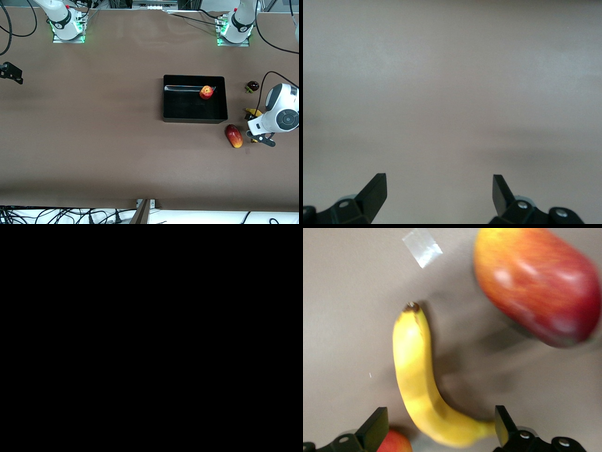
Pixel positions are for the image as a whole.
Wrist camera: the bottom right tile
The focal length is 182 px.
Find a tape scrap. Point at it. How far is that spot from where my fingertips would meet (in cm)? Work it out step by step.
Where the fingertips would meet: at (442, 410), depth ~ 16.4 cm
Tape scrap: at (422, 245), depth ~ 15.8 cm
Ahead = object depth - fingertip depth = 15.8 - 16.4 = -0.6 cm
Right of the fingertips ~ -1.7 cm
Down from the fingertips ~ -14.7 cm
Distance = sqrt(ahead**2 + right**2 + down**2) = sqrt((-0.6)**2 + (-1.7)**2 + (-14.7)**2) = 14.8 cm
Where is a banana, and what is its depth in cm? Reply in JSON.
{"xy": [419, 382], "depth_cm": 17.9}
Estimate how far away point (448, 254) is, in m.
0.160
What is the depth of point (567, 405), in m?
0.213
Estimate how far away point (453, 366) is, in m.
0.207
